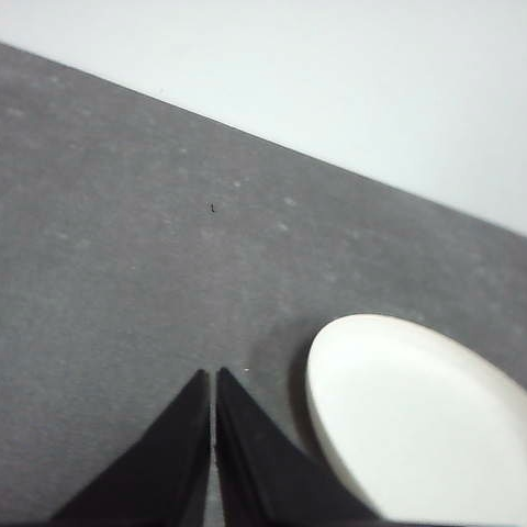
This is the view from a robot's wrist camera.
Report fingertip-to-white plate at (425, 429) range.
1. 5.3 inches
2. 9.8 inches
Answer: 2
